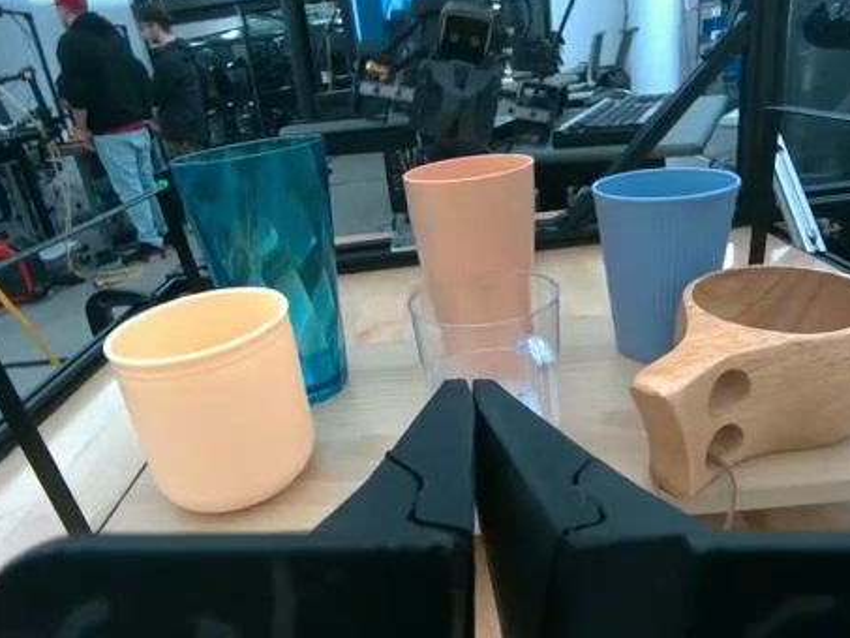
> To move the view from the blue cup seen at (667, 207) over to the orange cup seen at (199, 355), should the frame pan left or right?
Left
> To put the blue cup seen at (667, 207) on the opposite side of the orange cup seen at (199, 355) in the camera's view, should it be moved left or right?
Left
